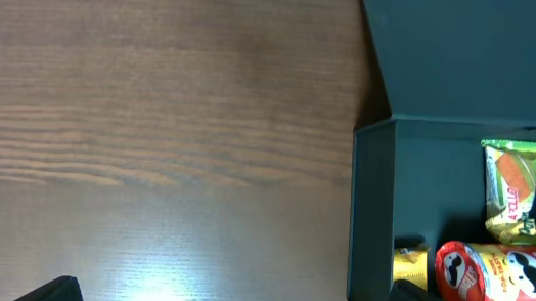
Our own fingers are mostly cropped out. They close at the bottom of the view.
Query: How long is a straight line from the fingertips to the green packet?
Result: around 37.0 centimeters
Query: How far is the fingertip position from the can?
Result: around 31.0 centimeters
